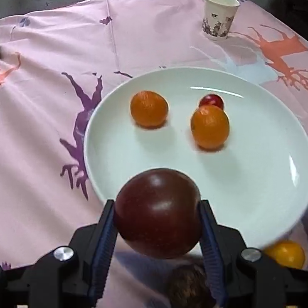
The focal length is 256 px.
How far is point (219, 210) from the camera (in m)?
0.240
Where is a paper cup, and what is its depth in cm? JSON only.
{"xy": [219, 15], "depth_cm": 43.0}
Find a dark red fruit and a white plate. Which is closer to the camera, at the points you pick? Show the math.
Dark red fruit: at (158, 212), depth ≈ 10.1 cm
White plate: at (260, 176), depth ≈ 26.5 cm
Compare the depths: 10.1 < 26.5
Answer: dark red fruit
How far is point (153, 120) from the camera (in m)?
0.292
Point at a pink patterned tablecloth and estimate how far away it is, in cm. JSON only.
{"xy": [10, 168], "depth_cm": 26.7}
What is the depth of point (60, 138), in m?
0.293
